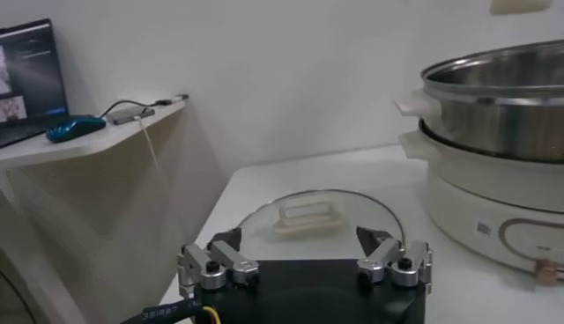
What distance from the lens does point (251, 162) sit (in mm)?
803

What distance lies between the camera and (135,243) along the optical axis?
964mm

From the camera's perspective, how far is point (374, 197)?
0.538 m

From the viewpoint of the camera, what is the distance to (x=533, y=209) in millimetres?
295

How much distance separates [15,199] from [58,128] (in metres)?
0.671

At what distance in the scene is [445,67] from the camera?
0.451 meters

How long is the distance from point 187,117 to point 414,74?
582 mm

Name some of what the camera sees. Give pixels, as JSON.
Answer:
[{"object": "glass lid", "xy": [308, 216]}]

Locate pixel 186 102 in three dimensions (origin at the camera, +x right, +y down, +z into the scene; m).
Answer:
(-0.260, -0.164, 0.762)

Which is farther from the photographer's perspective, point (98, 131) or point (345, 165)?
point (345, 165)

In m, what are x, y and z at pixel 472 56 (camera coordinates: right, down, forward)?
(0.302, -0.173, 0.459)

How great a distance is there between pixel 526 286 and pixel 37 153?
0.707 m

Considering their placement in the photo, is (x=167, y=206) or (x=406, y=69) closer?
(x=406, y=69)

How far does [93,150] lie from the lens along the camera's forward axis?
0.462 metres

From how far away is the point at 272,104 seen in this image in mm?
738

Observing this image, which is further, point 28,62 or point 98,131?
point 28,62

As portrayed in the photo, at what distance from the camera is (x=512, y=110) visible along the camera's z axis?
273mm

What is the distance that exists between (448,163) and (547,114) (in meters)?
0.114
